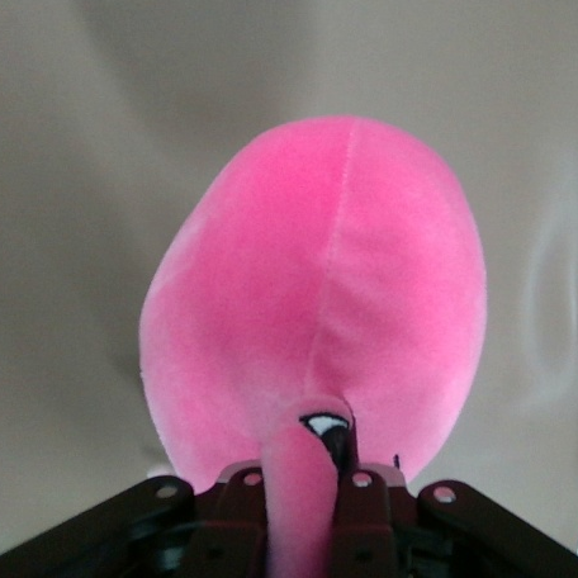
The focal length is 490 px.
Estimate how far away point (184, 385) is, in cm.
15.7
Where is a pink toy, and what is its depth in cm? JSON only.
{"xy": [317, 289], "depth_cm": 15.9}
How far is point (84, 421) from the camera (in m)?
0.563
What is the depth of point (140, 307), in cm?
50.0
